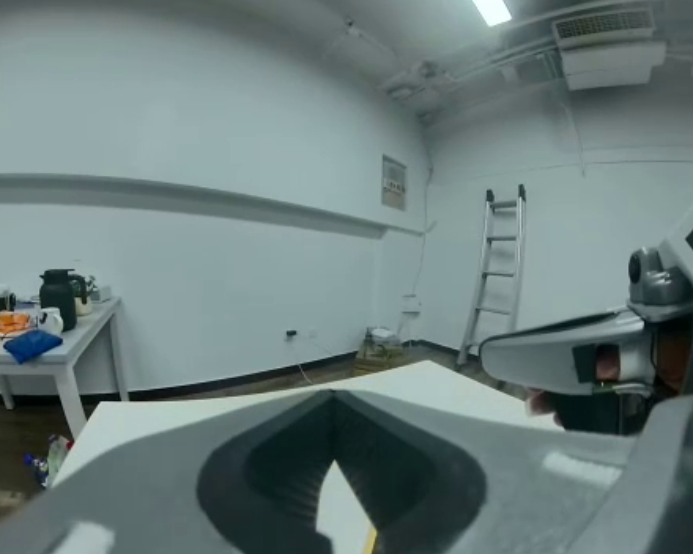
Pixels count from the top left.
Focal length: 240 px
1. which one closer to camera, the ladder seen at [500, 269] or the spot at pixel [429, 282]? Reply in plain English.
The ladder seen at [500, 269] is closer.
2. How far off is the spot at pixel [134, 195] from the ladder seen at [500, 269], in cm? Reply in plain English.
The distance is about 297 centimetres.
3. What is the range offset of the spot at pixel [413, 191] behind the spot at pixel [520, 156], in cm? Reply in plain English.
Close to 65 centimetres.
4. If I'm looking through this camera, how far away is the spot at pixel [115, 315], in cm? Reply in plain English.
Close to 105 centimetres.
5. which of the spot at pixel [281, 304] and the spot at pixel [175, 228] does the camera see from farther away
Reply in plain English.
The spot at pixel [281, 304] sits farther back.
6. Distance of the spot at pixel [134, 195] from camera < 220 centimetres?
yes
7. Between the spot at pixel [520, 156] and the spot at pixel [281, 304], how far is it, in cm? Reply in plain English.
262 centimetres
